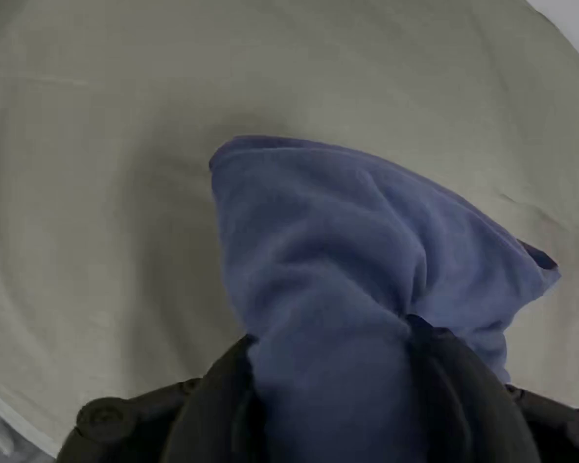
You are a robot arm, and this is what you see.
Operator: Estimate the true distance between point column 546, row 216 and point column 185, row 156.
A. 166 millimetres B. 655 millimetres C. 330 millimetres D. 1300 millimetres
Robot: C
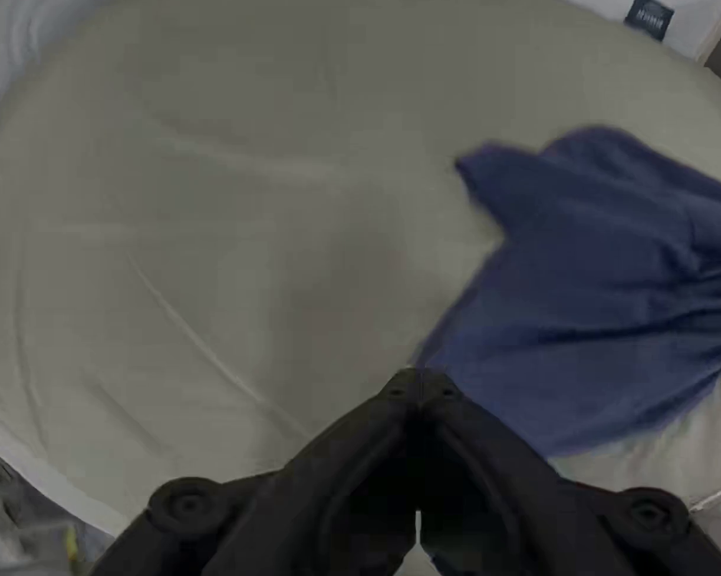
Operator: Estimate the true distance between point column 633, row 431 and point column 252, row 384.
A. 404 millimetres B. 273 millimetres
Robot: B
